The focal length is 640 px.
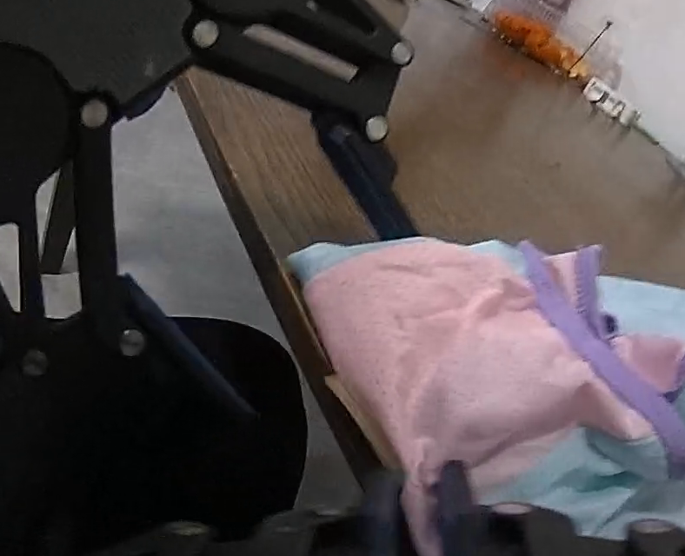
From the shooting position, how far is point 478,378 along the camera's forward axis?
0.545 feet

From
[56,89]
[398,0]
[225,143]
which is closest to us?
[56,89]

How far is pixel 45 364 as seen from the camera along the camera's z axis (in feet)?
0.574

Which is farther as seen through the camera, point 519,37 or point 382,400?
point 519,37

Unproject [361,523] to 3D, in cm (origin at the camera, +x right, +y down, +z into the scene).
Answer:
(0.3, 4.1, 10.3)

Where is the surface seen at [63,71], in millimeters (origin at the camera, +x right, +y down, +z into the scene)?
(-79, -58, 165)

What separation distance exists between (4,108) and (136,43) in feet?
0.137

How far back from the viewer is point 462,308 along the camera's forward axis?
0.608 feet

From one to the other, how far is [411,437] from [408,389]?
0.014m

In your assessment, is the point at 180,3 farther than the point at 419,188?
No

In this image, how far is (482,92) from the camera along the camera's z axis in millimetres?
555

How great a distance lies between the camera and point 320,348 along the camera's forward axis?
0.632ft

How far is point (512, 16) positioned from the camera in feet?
3.162

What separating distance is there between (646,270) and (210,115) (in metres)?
0.269

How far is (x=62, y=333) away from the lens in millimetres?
175

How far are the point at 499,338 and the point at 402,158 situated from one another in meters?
0.181

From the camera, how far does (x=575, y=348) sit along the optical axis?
18.2 cm

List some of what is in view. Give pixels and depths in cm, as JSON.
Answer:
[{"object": "garment", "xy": [460, 346], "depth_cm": 17.3}]
